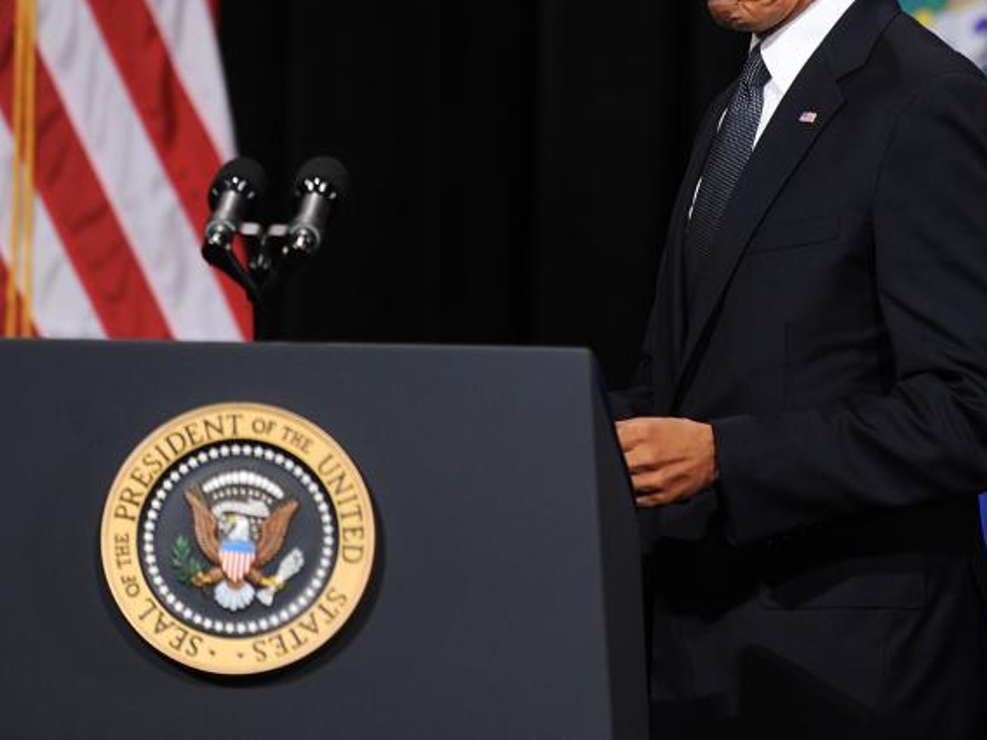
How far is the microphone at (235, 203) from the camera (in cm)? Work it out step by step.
Edges: (244, 156), (224, 249)
Actual size across the view: about 8.6 cm
Size in pixels = sqrt((244 - 224)^2 + (249 - 156)^2) = 95 px
Focal length: about 11510 px
Depth = focal length * actual size / size in pixels = 11510 * 8.6 / 95 = 1042.0 cm
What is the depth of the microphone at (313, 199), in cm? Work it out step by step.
Edges: (332, 157), (290, 254)
Actual size across the view: about 9.6 cm
Size in pixels = sqrt((332 - 290)^2 + (254 - 157)^2) = 106 px
Depth = focal length * actual size / size in pixels = 11510 * 9.6 / 106 = 1042.4 cm
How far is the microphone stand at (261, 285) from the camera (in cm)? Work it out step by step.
Edges: (257, 222), (257, 340)
Actual size across the view: about 10.7 cm
Size in pixels = 340 - 222 = 118 px
Depth = focal length * actual size / size in pixels = 11510 * 10.7 / 118 = 1043.7 cm
